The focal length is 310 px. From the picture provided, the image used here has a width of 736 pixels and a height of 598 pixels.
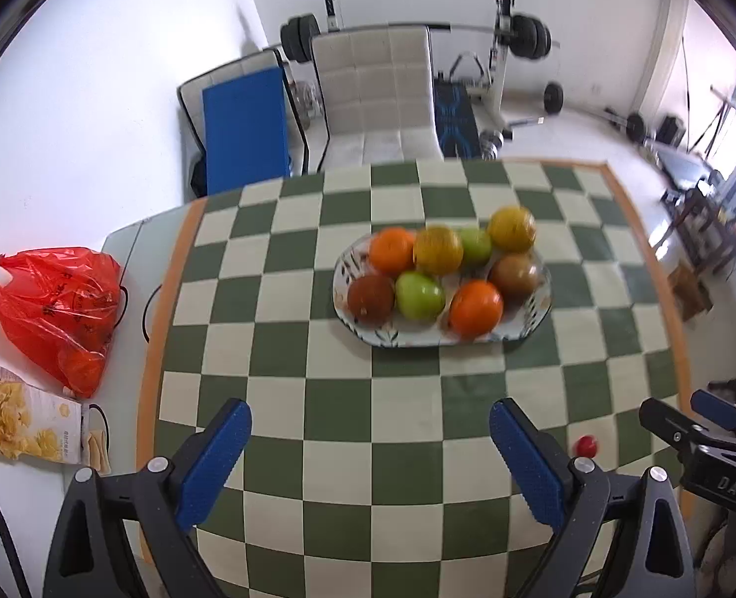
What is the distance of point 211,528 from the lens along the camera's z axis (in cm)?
27.0

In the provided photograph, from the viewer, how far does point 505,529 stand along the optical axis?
0.790 ft

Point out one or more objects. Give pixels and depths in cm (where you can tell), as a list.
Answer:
- oval patterned plate (514, 325): 33.0 cm
- red plastic bag (59, 309)
- snack packet (20, 423)
- white chair (376, 106): 92.3 cm

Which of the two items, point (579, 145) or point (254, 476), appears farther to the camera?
point (579, 145)

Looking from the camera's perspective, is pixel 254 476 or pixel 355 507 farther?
pixel 254 476

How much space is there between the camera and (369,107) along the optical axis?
929 millimetres

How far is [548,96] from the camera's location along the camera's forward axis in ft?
5.22

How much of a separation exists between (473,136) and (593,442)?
1.51m

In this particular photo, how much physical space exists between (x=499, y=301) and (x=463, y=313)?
0.136 feet

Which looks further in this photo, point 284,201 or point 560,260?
point 284,201

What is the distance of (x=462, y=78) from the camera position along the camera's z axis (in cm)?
161.2

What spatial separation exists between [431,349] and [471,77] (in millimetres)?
2121

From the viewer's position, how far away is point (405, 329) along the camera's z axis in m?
0.35

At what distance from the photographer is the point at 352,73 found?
0.82 metres

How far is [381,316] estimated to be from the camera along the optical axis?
329 mm

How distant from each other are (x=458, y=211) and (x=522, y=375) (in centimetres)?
25.3

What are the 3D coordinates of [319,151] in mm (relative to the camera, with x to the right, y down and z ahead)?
(-186, -573, 1067)

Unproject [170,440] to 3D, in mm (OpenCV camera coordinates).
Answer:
(-279, 195, 327)
